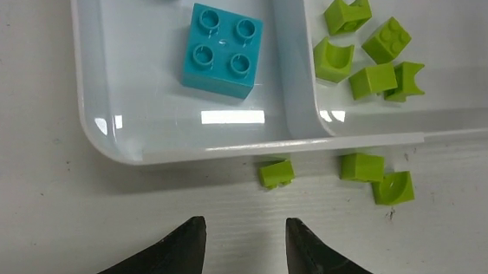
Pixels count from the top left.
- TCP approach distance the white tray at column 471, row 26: 11.9 centimetres
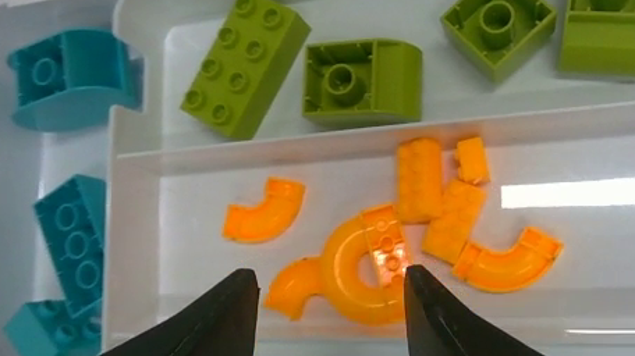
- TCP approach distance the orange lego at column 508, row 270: 3.7 centimetres
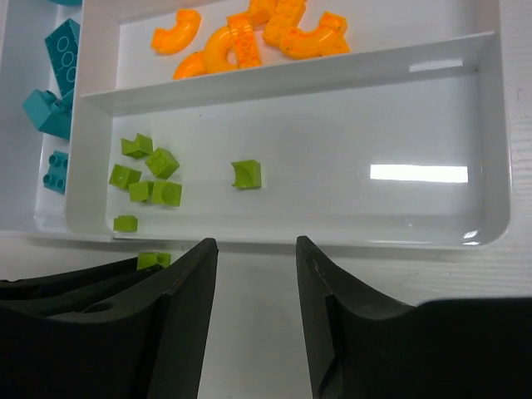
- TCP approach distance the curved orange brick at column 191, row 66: 14.5 centimetres
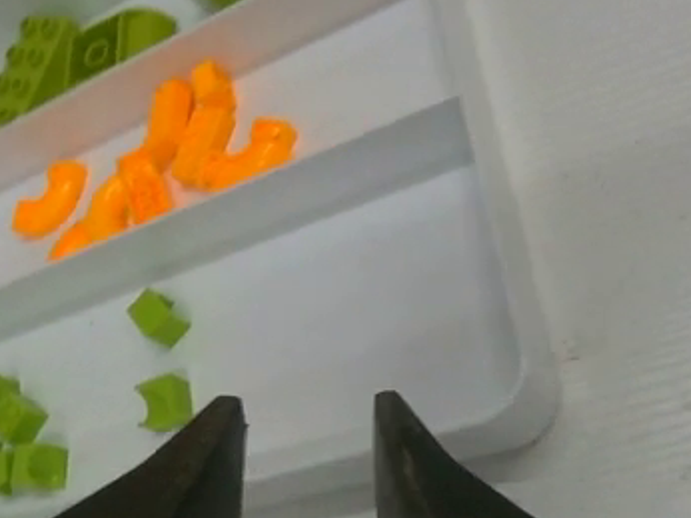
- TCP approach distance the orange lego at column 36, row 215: 18.1 centimetres
